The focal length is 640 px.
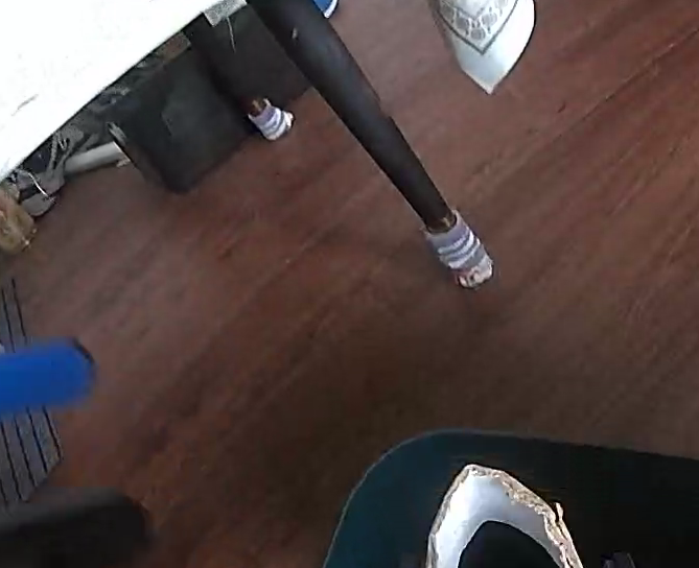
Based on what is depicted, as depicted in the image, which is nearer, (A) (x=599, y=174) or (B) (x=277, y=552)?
(B) (x=277, y=552)

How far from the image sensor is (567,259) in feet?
2.281

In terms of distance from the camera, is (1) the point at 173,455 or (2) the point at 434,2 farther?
(1) the point at 173,455

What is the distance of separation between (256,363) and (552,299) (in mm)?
360

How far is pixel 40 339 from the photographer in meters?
1.044

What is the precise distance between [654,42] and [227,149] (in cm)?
73.3

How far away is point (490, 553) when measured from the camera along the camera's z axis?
16.94 inches

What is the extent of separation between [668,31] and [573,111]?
0.280 metres

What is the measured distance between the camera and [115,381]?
87.9 cm

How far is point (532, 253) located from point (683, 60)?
460mm

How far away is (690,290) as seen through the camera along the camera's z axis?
608 millimetres

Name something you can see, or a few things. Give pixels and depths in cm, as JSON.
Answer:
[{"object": "dark leg", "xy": [362, 110], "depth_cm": 56.2}]

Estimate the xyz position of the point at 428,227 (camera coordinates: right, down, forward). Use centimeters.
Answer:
(8.1, -6.0, 67.1)

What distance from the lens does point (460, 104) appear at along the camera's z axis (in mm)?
964

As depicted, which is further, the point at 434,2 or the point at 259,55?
the point at 259,55

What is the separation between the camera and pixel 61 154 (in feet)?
4.504

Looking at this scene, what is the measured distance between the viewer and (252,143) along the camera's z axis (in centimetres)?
112.2

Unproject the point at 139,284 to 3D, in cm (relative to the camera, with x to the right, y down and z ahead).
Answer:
(-33.9, -1.0, 99.6)
